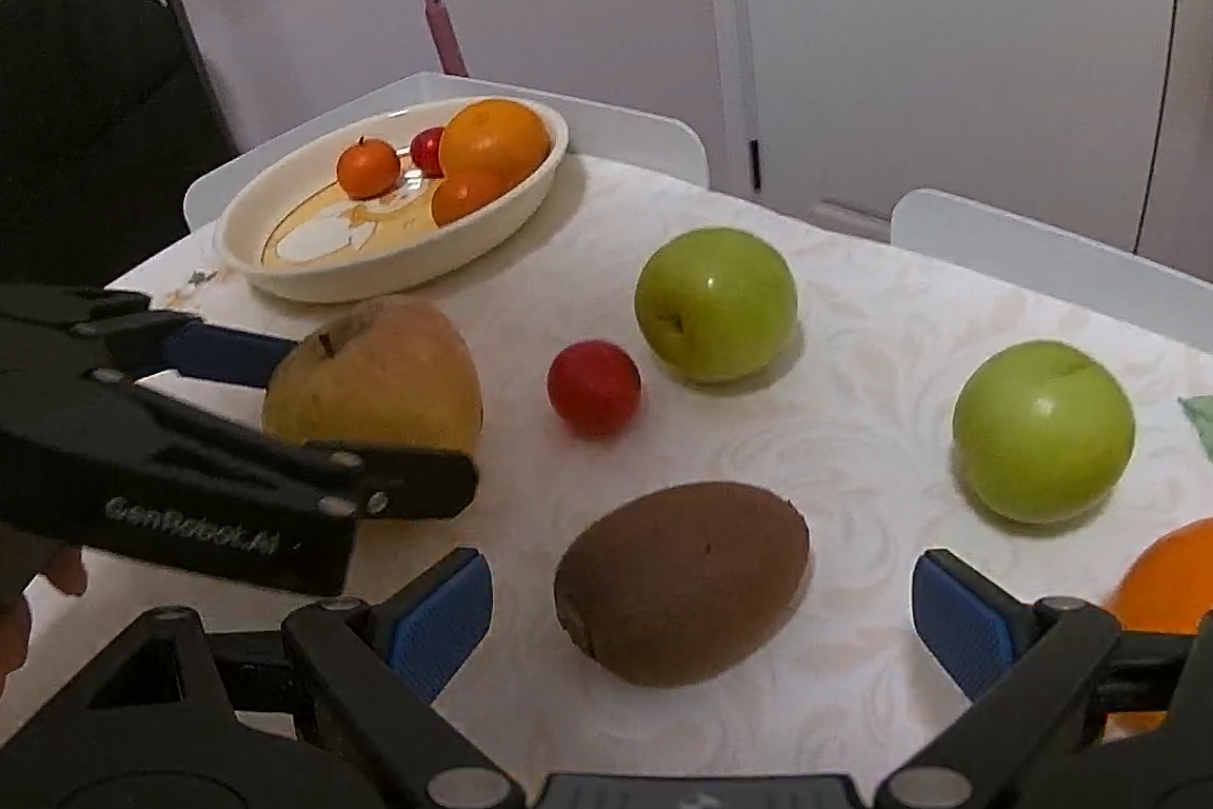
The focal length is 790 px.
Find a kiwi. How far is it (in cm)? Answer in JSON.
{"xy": [676, 585], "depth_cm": 17.5}
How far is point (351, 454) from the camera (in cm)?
16.6
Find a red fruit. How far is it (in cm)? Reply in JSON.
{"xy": [594, 376], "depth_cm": 25.3}
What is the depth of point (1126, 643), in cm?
8.4
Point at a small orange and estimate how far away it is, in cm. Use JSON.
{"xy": [501, 138], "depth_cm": 37.6}
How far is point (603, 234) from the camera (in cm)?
36.9
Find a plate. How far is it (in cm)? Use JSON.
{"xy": [302, 242], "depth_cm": 39.4}
